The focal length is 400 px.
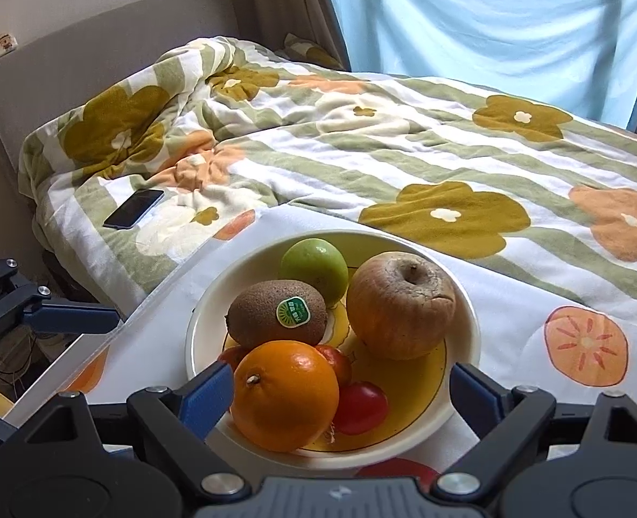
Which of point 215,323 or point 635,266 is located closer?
point 215,323

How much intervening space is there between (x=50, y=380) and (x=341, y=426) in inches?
8.49

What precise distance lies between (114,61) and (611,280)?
1419 millimetres

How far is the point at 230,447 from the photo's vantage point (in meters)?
0.227

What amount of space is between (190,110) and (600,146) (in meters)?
1.092

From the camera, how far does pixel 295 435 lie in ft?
0.633

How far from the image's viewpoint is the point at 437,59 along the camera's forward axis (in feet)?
4.513

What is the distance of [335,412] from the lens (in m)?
0.205

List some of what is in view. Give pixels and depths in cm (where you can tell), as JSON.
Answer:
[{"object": "cloth", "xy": [571, 394]}, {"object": "lime", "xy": [315, 265], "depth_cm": 28.7}, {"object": "bowl", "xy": [463, 319], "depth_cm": 25.9}]

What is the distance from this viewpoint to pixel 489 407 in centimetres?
9.8

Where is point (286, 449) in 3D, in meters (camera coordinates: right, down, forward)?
(-0.018, 0.101, 0.197)

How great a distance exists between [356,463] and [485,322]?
16.1cm

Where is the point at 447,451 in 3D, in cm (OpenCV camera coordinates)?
(8.0, 12.0, 22.2)

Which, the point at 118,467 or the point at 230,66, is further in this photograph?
the point at 230,66

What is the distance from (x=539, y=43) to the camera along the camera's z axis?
1.132 metres

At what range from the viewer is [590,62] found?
106.3 cm

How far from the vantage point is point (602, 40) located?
3.233ft

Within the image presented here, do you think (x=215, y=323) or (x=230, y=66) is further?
(x=230, y=66)
